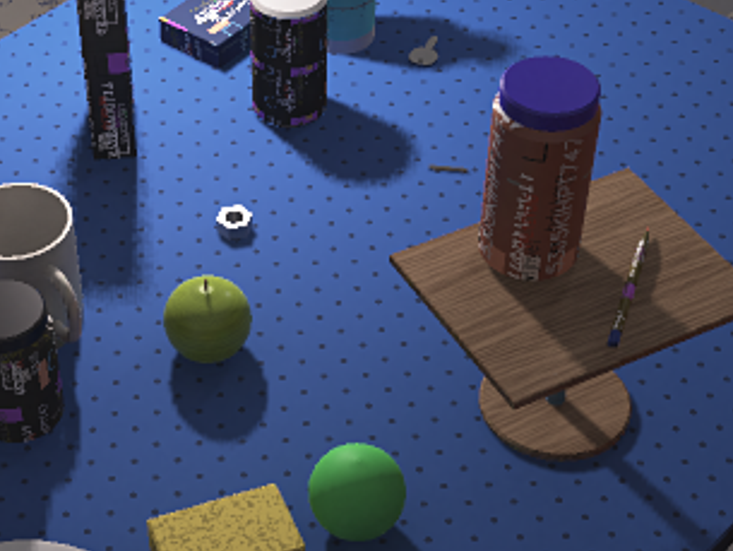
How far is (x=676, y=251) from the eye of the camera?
1175 millimetres

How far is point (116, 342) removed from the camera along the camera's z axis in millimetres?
1276

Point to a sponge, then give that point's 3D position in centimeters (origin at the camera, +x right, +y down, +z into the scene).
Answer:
[227, 549], at (-9.2, 18.1, 108.9)

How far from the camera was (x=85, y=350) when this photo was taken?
1270mm

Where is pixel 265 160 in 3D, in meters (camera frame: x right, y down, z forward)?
(-0.088, -0.100, 1.443)

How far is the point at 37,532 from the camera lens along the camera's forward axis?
1.14 meters

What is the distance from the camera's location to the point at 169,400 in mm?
1234

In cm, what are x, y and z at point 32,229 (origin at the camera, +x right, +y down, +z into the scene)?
(-26.1, -3.6, 128.5)

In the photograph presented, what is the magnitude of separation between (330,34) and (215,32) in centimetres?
10.6

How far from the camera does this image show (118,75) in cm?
138.0

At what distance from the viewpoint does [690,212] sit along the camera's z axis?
55.34 inches

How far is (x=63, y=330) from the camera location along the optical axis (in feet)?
4.08
